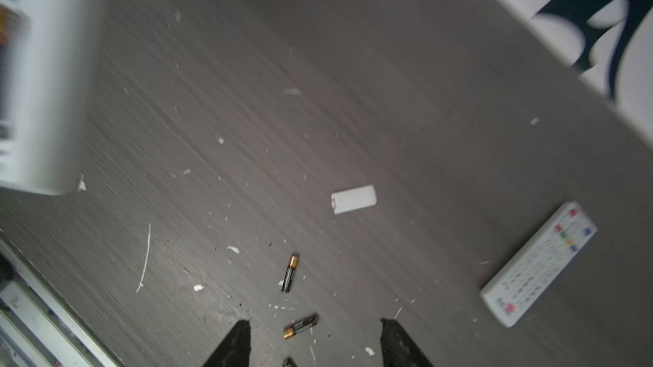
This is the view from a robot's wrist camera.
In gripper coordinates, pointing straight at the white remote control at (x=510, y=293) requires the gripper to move down.
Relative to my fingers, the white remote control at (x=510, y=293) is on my right.
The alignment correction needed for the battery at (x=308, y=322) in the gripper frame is 1.1 cm left and 18.7 cm down.
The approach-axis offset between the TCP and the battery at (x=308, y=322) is 14.4 cm.
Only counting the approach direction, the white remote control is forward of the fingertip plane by 16.0 cm.
